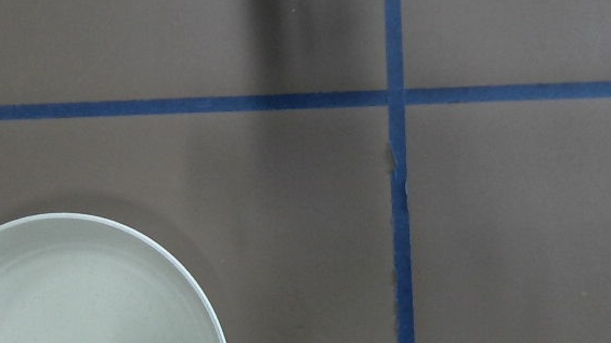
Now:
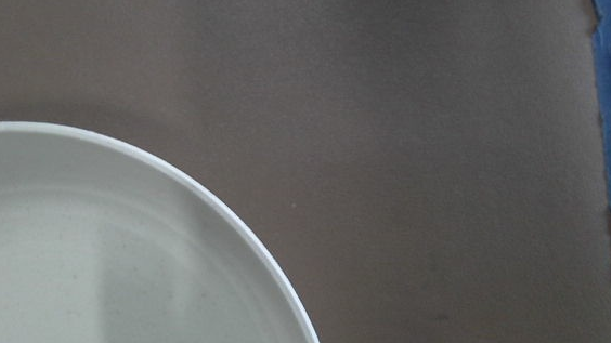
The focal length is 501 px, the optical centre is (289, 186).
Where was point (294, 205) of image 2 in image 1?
[222, 260]
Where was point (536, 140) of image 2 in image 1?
[357, 230]
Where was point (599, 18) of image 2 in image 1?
[395, 164]
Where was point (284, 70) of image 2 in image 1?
[221, 184]
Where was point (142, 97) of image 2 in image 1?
[140, 194]
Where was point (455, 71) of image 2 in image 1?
[315, 190]
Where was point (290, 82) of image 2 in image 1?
[224, 191]
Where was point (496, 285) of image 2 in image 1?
[331, 310]
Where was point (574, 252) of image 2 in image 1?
[374, 294]
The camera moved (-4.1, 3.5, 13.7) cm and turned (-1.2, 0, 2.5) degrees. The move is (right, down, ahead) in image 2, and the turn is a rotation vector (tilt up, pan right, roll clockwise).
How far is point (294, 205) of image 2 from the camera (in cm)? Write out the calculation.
In image 1: (222, 260)
Lens distortion: small
Without the rotation = (222, 260) rotated by (1.2, 0, -2.5) degrees = (225, 252)
Shift in x = 225 − 294 = -69 px
Pixels from centre = 225 − 289 = -64 px
Depth = (focal length × move right − pixels from centre × move ahead) ÷ shift = (501 × (-4.1) − (-64) × 13.7) ÷ (-69) = (-2054.1 − (-876.8)) ÷ (-69) = -1177.3 ÷ (-69) = 17.1 cm
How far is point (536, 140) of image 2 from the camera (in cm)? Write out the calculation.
In image 1: (357, 230)
Lens distortion: small
Without the rotation = (357, 230) rotated by (1.2, 0, -2.5) degrees = (359, 216)
Shift in x = 359 − 536 = -177 px
Pixels from centre = 359 − 289 = 70 px
Depth = (focal length × move right − pixels from centre × move ahead) ÷ shift = (501 × (-4.1) − 70 × 13.7) ÷ (-177) = (-2054.1 − 959) ÷ (-177) = -3013.1 ÷ (-177) = 17.0 cm
